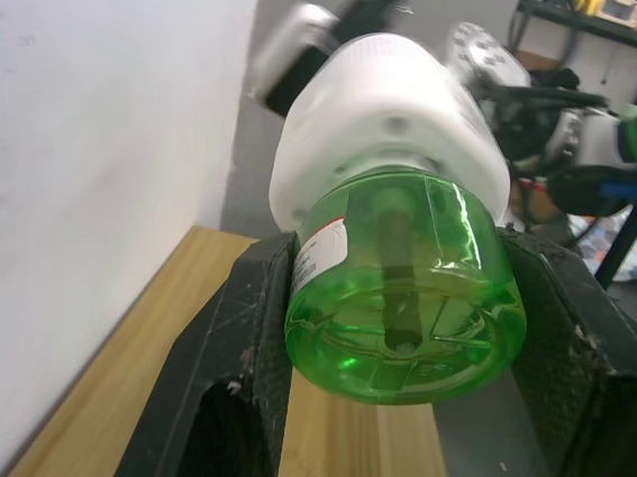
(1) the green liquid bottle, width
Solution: Approximately 36 millimeters
